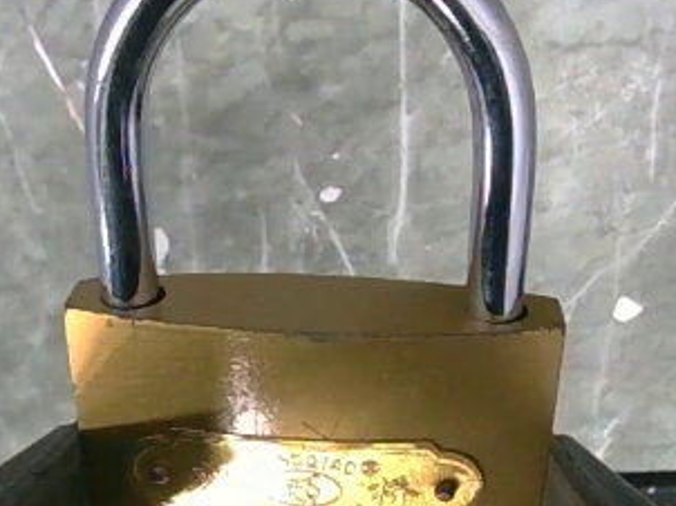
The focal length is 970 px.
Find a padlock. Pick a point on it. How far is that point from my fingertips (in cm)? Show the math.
Where the fingertips would meet: pixel (315, 444), depth ≈ 14.9 cm
Padlock: pixel (318, 406), depth ≈ 12.7 cm
Ahead = object depth − fingertip depth = 12.7 − 14.9 = -2.2 cm
Right of the fingertips ≈ 0.1 cm
Down from the fingertips ≈ -0.8 cm
Straight-line distance = √(ahead² + right² + down²) = √((-2.2)² + 0.1² + (-0.8)²) = 2.3 cm
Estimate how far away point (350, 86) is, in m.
0.307
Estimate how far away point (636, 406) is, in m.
0.344
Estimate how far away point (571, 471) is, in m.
0.120
